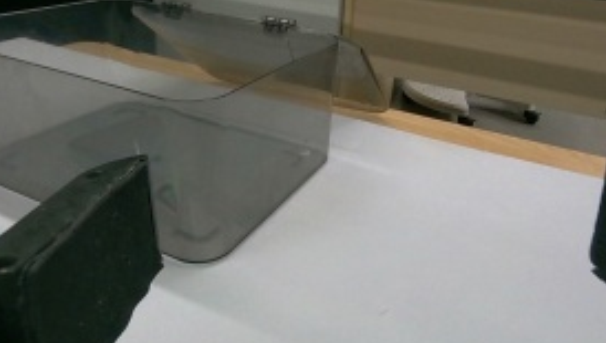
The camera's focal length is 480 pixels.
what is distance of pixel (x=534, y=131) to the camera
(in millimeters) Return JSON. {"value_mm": 1925}
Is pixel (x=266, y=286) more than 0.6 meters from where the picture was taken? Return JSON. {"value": false}
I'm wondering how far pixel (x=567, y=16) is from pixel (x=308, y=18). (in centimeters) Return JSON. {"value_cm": 76.8}
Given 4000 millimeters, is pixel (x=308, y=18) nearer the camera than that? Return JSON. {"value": true}
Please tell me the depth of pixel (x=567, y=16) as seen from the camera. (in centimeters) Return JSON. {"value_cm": 120.5}
